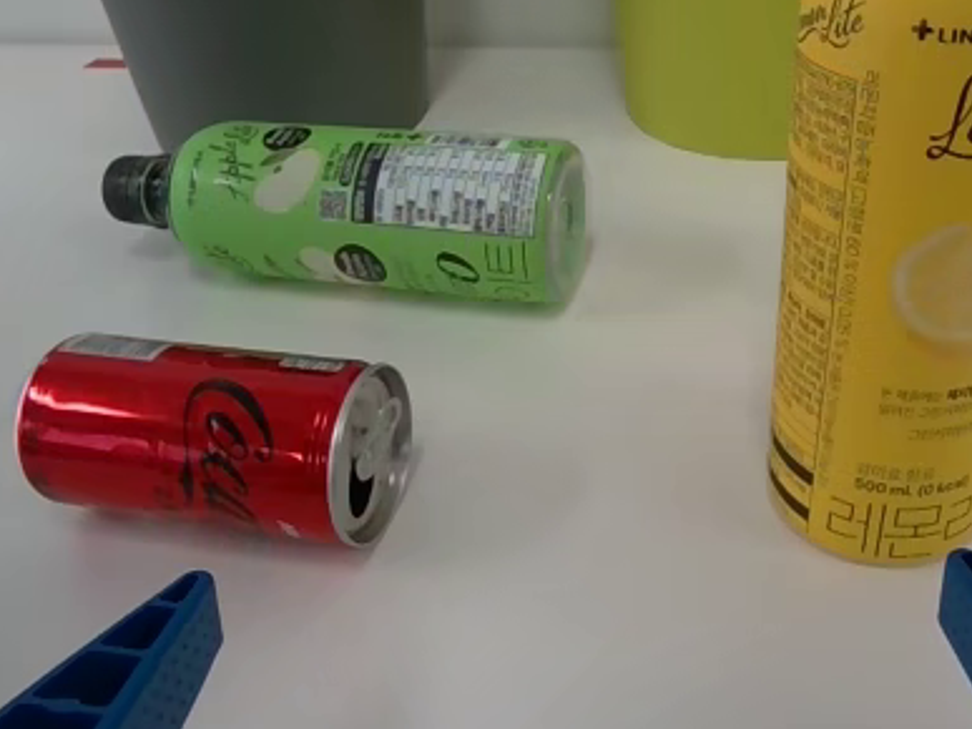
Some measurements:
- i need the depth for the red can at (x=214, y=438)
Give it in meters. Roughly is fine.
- Close to 0.27 m.
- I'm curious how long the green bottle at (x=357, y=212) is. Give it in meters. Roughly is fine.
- About 0.21 m, I think.
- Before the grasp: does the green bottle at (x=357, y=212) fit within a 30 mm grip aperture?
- No
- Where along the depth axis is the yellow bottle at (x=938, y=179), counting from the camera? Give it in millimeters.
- The camera is 208 mm from the yellow bottle at (x=938, y=179).
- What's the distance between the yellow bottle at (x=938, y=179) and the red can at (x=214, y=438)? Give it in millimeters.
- Looks like 196 mm.
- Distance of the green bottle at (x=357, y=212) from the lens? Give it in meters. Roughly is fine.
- It's roughly 0.37 m from the lens.
